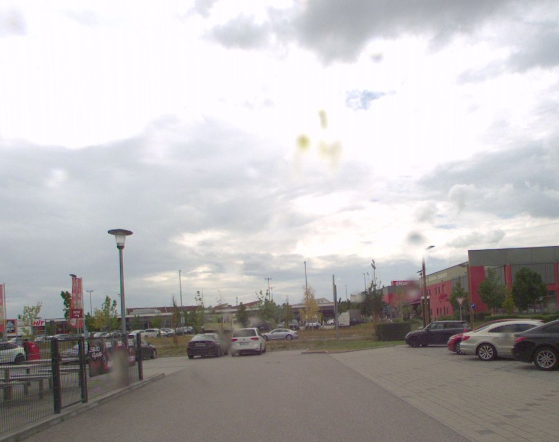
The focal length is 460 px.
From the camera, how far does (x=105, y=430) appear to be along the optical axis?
6.43 metres

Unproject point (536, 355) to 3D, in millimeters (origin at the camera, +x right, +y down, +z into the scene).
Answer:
(7230, 3621, 11898)

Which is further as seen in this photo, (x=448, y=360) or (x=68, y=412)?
(x=448, y=360)

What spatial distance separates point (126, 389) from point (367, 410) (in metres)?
6.14

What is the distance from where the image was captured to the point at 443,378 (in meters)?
11.1

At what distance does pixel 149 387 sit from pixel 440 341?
17.8m

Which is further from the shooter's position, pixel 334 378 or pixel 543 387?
pixel 334 378

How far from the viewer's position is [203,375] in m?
13.9

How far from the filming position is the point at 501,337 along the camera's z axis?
15029mm

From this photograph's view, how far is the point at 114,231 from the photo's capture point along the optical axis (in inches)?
511

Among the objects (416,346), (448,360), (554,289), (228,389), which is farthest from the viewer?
(554,289)

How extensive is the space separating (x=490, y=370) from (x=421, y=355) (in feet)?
22.9

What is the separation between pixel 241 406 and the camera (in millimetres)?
8086

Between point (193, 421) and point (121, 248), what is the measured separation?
696 centimetres

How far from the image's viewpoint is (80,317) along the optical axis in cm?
3236

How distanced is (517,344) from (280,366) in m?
8.25

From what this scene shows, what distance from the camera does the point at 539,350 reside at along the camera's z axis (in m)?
11.9

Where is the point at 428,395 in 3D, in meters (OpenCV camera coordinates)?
(3.05, 3.44, 8.66)

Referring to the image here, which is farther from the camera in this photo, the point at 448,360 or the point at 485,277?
the point at 485,277

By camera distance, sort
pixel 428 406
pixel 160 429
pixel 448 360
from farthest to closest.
pixel 448 360
pixel 428 406
pixel 160 429

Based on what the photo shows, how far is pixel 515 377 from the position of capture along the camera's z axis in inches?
414

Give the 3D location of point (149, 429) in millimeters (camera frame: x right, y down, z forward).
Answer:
(-1928, 3031, 6485)

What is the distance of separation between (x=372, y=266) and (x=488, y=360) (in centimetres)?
1961
